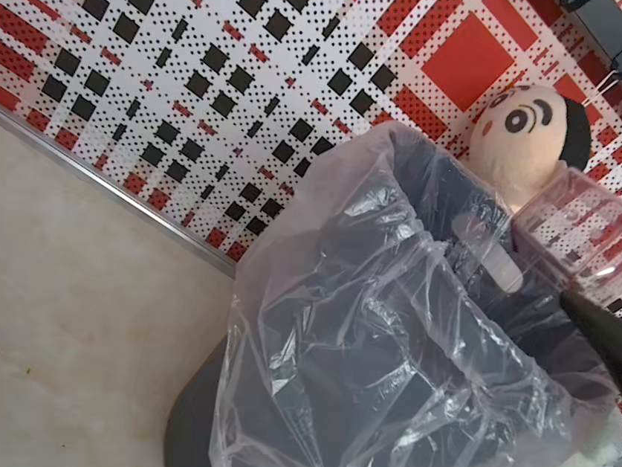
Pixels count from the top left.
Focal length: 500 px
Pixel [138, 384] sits 44 cm from the camera.
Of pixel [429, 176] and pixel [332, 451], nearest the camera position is pixel [332, 451].
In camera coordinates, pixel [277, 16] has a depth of 51 cm.
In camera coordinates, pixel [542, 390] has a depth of 23 cm.
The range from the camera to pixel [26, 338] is 41 cm.
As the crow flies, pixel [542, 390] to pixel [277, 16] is 42 cm.
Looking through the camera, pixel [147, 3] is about 52 cm away.
